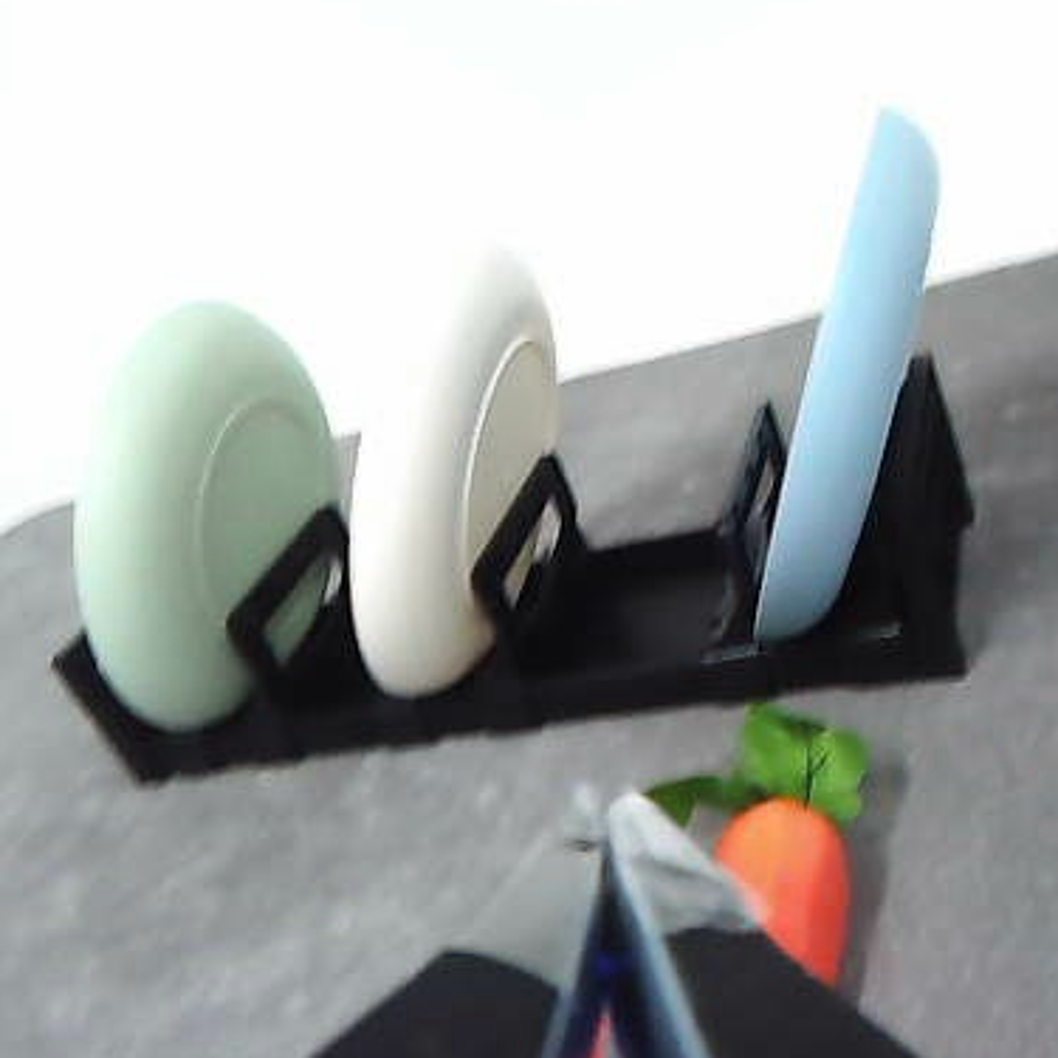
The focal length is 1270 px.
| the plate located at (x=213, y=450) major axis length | 17.7 cm |
